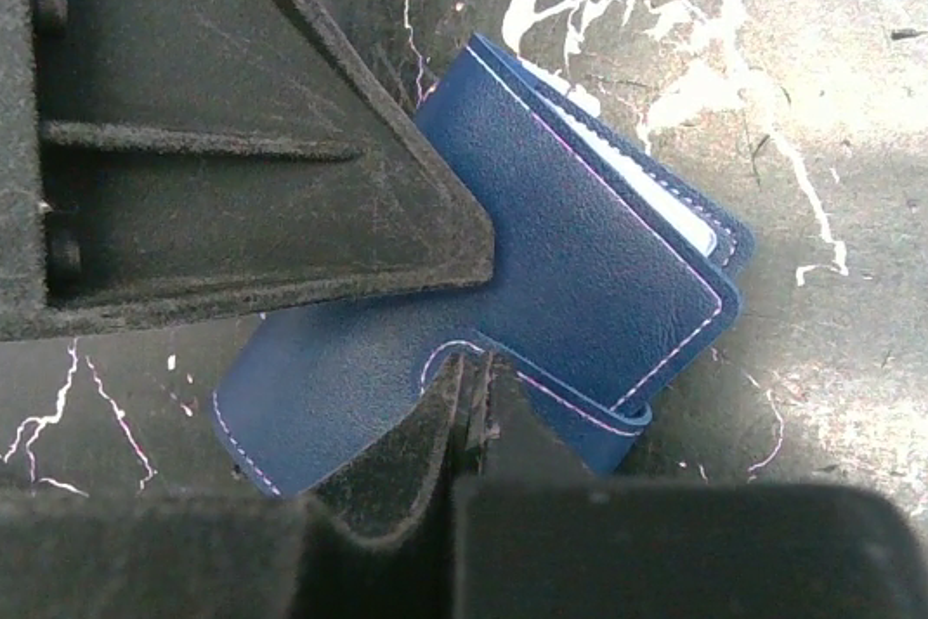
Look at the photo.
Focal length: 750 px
Operator: How far in front of the end effector tip, along its axis, is the blue cover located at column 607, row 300? I need it in cm.
Robot: About 0.7cm, forward only.
Operator: pointing line of jaws within 1cm of the blue cover
Write 1 for yes and 0 for no.
Robot: 0
